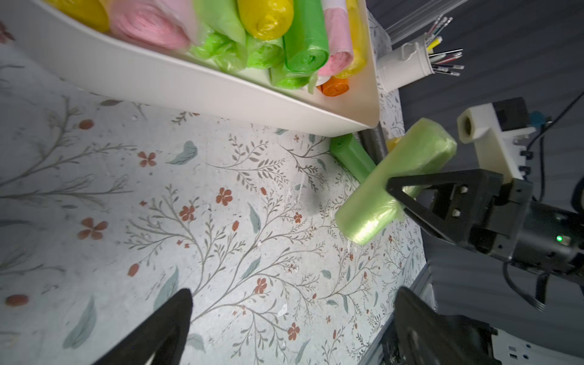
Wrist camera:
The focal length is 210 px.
[request] Does the green roll seen at (424, 150) appear somewhere other than right of the photo's centre?
[reply] no
[request] Which half of a mirrored copy of this photo contains the part of the storage box seen at (120, 70), right or left?
[reply] right
[request] Which vertical line of a 3x3 composition grid lies closer to the storage box seen at (120, 70): left or right?
[reply] left
[request] Suppose the lens faces south horizontally: is the green roll seen at (424, 150) more to the east or west of the image centre?
[reply] west
